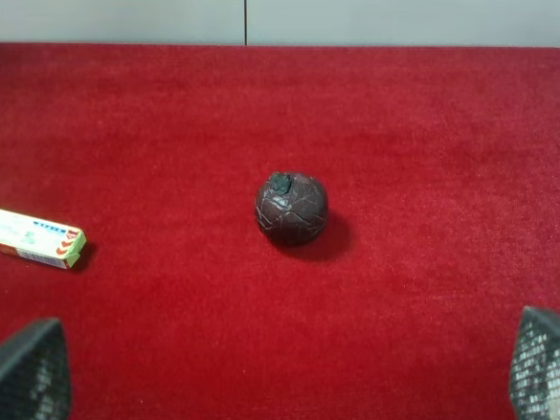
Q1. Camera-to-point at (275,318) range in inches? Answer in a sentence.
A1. Measured from the camera, the point at (275,318) is 16.9 in away.

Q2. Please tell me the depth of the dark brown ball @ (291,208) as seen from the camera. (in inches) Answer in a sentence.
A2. The z-distance from the camera to the dark brown ball @ (291,208) is 17.1 in.

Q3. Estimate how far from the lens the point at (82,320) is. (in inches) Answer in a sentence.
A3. The point at (82,320) lies at roughly 16.5 in from the camera.

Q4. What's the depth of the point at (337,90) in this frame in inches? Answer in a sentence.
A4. From the viewpoint of this photo, the point at (337,90) is 24.0 in away.

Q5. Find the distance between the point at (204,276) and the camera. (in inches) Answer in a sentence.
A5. The camera is separated from the point at (204,276) by 17.7 in.

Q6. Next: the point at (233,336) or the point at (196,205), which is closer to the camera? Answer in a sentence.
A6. Between the point at (233,336) and the point at (196,205), the lens is nearest to the point at (233,336).

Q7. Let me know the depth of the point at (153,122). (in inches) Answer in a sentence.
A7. The image puts the point at (153,122) at a depth of 22.2 in.

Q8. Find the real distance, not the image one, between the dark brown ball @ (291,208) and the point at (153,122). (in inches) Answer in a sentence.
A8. Measured in 3D, the distance from the dark brown ball @ (291,208) to the point at (153,122) is 7.9 in.

